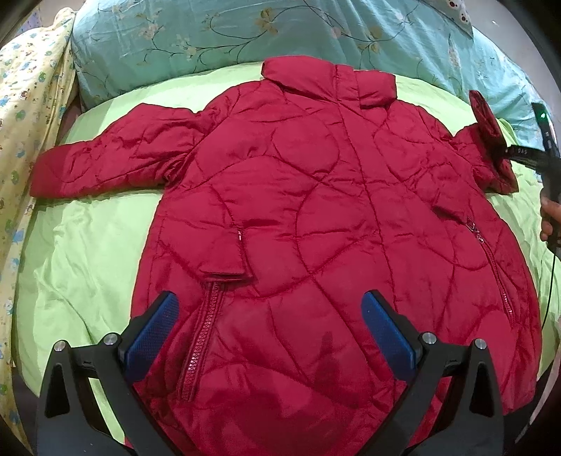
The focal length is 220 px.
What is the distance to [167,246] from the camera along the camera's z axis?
18.3 cm

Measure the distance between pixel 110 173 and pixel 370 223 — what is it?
1.098 ft

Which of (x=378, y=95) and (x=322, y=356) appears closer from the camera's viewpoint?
(x=322, y=356)

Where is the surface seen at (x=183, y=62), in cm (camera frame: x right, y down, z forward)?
(-20.2, -38.1, 35.6)

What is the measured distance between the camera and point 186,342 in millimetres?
146

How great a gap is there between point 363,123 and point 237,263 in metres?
0.277

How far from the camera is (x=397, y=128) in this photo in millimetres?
282

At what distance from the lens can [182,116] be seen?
237 millimetres

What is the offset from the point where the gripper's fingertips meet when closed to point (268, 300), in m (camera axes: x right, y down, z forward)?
(-0.002, 0.019, 0.029)

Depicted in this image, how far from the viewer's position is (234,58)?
0.365m

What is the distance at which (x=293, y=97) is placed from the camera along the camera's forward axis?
298 millimetres

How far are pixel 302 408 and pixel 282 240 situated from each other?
0.457 feet

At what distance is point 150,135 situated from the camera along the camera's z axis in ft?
0.761

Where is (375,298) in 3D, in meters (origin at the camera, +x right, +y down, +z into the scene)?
(0.050, 0.033, 0.092)

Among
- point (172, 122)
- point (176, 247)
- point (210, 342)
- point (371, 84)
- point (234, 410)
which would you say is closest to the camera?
point (234, 410)

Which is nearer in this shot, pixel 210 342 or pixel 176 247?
pixel 210 342

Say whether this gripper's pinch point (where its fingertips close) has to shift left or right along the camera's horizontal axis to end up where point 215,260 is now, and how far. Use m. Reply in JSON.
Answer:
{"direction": "left", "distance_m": 0.045}

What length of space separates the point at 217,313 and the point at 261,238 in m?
0.073

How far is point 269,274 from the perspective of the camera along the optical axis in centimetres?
16.9

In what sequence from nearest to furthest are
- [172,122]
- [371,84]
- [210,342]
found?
[210,342] → [172,122] → [371,84]

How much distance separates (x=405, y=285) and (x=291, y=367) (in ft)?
0.390

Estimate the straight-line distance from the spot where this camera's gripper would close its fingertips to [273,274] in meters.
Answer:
0.038

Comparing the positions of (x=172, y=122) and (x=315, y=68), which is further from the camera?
(x=315, y=68)

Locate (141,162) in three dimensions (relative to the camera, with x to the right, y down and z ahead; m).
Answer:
(-0.167, -0.086, 0.233)

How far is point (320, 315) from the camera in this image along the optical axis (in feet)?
0.495

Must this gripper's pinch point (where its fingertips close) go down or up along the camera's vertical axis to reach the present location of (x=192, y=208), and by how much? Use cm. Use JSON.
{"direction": "up", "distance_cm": 5.6}

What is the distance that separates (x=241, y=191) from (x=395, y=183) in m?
0.181
